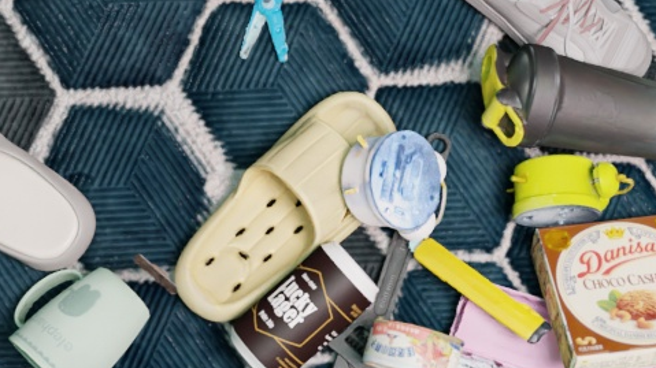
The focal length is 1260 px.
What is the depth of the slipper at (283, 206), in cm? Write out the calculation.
Edges: (189, 308), (389, 114)
Actual span parallel to the image plane ≈ 25.5 cm
Apparent span = √((389 − 189)² + (308 − 114)²) = 279 px
Depth = focal length × actual span ÷ apparent span = 1260 × 25.5 ÷ 279 = 115.2 cm
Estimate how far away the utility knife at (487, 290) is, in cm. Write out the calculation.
Edges: (416, 245), (542, 334)
Actual span parallel to the image plane ≈ 14.3 cm
Apparent span = √((542 − 416)² + (334 − 245)²) = 154 px
Depth = focal length × actual span ÷ apparent span = 1260 × 14.3 ÷ 154 = 117.0 cm
